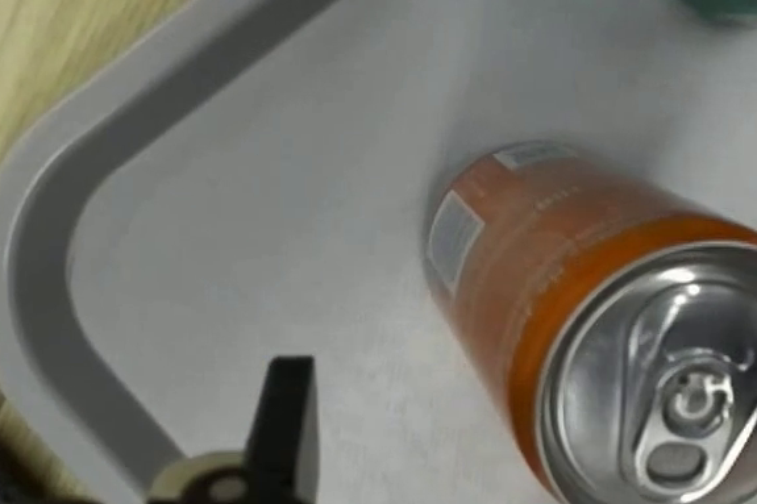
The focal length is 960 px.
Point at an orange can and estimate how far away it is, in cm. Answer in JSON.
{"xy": [645, 327], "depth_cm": 15.3}
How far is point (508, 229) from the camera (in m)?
0.190
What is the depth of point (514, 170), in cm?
21.8
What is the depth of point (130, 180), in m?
0.246
